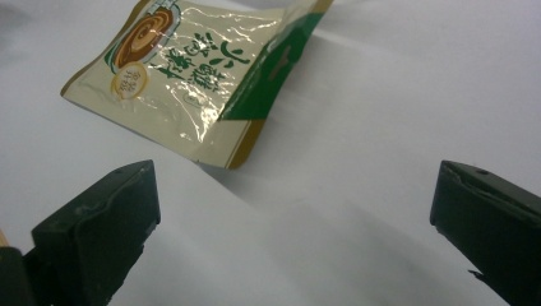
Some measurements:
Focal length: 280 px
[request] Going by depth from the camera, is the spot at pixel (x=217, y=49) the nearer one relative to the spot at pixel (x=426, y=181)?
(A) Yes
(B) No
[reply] (B)
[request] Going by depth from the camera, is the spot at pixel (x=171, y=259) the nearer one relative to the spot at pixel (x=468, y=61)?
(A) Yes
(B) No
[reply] (A)
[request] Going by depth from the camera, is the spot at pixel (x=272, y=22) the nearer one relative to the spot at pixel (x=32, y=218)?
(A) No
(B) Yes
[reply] (A)
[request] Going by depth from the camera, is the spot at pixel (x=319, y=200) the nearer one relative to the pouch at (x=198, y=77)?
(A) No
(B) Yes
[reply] (B)
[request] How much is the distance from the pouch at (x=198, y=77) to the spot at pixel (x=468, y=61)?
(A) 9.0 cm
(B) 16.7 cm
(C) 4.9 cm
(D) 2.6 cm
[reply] (B)
